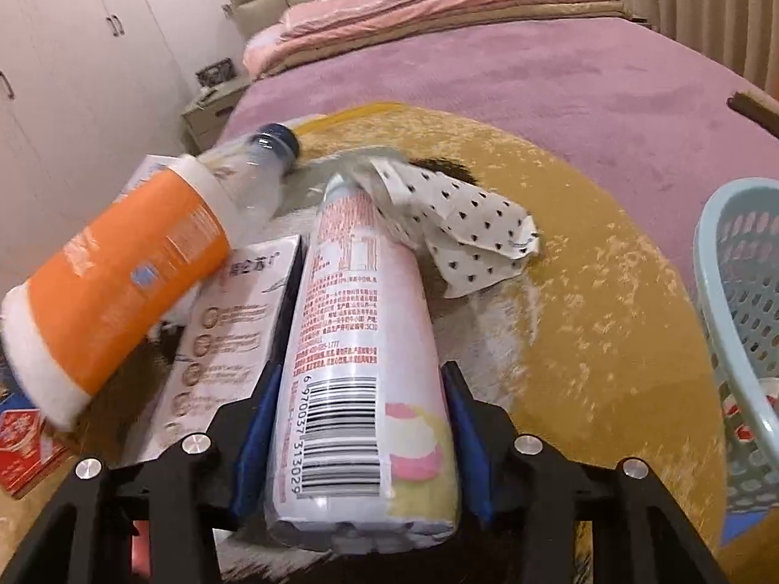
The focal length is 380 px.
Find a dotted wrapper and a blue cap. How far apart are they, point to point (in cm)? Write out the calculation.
Dotted wrapper: pixel (470, 231), depth ≈ 15.1 cm
Blue cap: pixel (277, 142), depth ≈ 25.6 cm
Gap across the image ≈ 13.3 cm
Depth gap = 25.6 − 15.1 = 10.5 cm
Straight-line distance = √(gap across the image² + depth gap²) = √(13.3² + 10.5²) = 16.9 cm
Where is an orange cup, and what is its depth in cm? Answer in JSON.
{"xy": [120, 300], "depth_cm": 12.7}
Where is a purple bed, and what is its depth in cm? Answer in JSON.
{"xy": [580, 78], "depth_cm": 68.9}
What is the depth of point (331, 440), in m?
0.078
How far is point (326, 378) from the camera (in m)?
0.093
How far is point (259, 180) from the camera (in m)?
0.242
